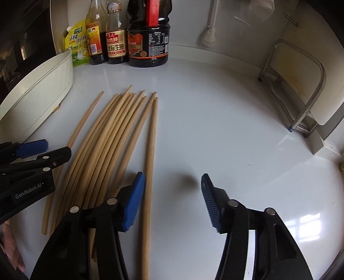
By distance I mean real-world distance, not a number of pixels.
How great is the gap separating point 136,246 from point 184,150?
0.373 feet

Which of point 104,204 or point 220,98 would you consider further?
point 220,98

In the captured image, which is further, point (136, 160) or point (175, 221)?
point (136, 160)

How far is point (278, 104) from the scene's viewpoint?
9.82 inches

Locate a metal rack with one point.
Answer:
(301, 91)

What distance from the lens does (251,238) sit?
0.096 meters

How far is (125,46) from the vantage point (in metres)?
0.248

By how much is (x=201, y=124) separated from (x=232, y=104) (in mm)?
91

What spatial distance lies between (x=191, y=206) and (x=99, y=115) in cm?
17.3

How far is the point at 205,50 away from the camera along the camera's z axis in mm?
290

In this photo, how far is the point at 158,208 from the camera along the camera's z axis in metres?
0.112

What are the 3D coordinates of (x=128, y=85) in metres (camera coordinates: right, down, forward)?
(-0.083, -0.115, 0.219)

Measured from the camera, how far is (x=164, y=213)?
0.361 feet

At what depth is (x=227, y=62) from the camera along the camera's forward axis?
11.94 inches

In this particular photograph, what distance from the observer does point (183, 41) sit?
0.930 ft

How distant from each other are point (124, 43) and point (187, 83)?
0.202m

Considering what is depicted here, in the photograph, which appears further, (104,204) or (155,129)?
(155,129)

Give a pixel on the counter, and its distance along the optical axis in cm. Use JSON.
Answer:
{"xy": [215, 120], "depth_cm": 18.3}

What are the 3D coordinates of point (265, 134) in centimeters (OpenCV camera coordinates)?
(15.4, -2.0, 17.9)
